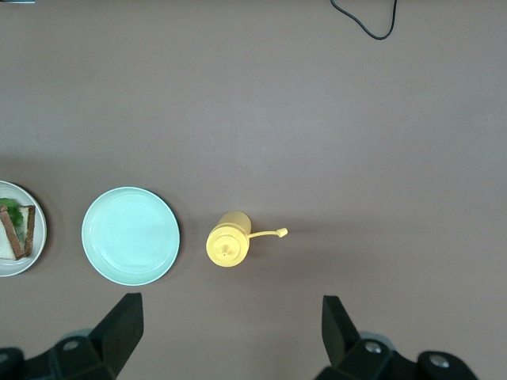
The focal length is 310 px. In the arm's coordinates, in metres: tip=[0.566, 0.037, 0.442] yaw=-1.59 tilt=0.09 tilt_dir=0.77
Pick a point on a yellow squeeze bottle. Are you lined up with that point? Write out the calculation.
Yellow squeeze bottle: pixel (227, 243)
Going straight down, the gripper lands at: (262, 209)
Gap right in the image ≈ -0.043 m
Gap up in the image ≈ -0.030 m
Image right, in the arm's axes = (cos(yaw), sin(yaw)) = (cos(-1.59), sin(-1.59)) = (-0.019, -1.000)
Image up, in the arm's axes = (-sin(yaw), cos(yaw)) = (1.000, -0.019)
Move = gap right × image right + gap up × image up = -0.043 × (-0.019, -1.000) + (-0.030) × (1.000, -0.019) = (-0.029, 0.044) m
Target = tip + move = (0.566, 0.037) + (-0.029, 0.044) = (0.537, 0.081) m
Length of the move = √((-0.029)² + 0.044²) = 0.053 m
Lined up (within 0.02 m)? 0.053 ≥ 0.02, so no
